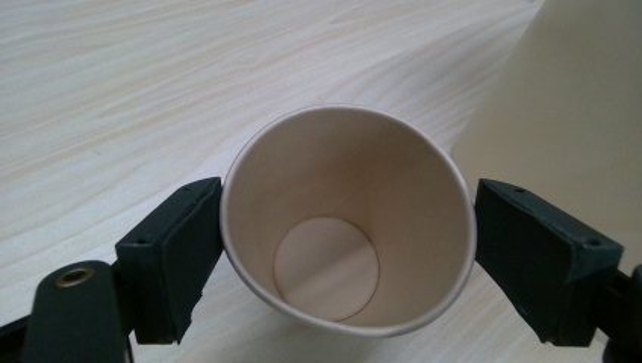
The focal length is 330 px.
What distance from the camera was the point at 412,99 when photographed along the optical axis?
0.737 feet

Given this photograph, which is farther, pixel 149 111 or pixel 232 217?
pixel 149 111

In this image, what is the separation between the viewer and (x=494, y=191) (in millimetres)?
88

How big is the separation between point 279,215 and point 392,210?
0.05 meters

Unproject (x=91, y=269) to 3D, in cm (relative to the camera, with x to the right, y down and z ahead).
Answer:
(-4.5, 1.7, 6.4)

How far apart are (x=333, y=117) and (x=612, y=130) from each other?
9.5cm

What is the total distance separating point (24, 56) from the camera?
8.77 inches

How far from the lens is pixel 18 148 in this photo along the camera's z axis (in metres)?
0.19

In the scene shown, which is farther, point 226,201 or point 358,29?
point 358,29

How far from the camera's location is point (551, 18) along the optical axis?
117 millimetres

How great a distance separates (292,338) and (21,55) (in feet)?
0.85

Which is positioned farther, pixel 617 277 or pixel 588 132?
pixel 588 132

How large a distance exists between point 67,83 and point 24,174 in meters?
0.07

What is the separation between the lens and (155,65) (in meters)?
0.23

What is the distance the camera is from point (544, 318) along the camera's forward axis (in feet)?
0.24

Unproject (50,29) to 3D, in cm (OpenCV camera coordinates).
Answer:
(-19.6, -11.0, 23.6)

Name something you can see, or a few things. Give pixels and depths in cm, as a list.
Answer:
- empty brown paper cup (349, 227): 17.4 cm
- white square tub (574, 114): 12.1 cm

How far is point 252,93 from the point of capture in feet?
0.72
